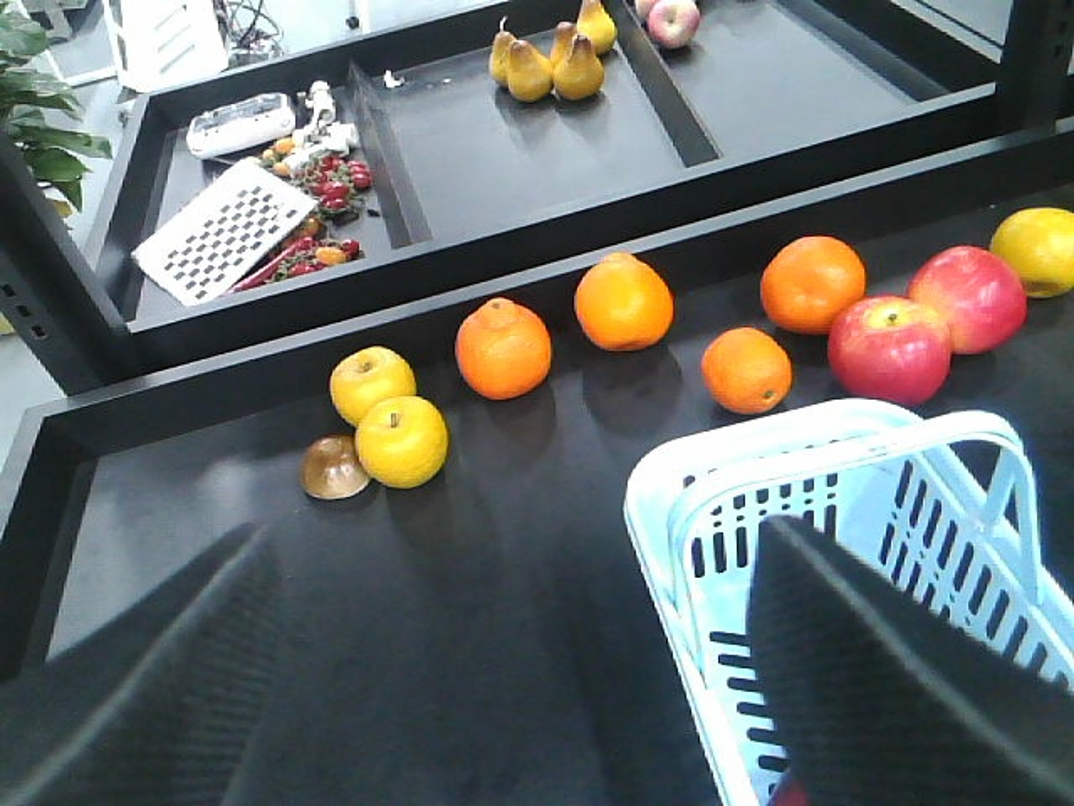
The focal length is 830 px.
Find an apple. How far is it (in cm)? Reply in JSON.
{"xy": [967, 284], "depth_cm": 68.3}
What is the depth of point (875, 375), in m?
0.665
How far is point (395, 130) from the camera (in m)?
1.280
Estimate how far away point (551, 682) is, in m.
0.586
